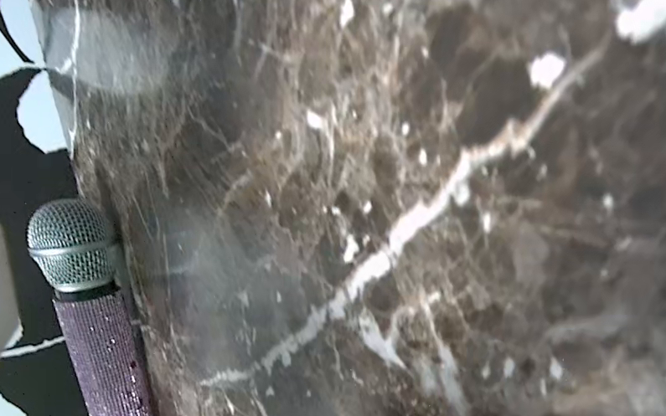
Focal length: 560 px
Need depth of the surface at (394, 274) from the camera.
13.3 cm.
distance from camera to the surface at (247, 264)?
21.9 cm.
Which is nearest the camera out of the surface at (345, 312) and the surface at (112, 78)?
The surface at (345, 312).
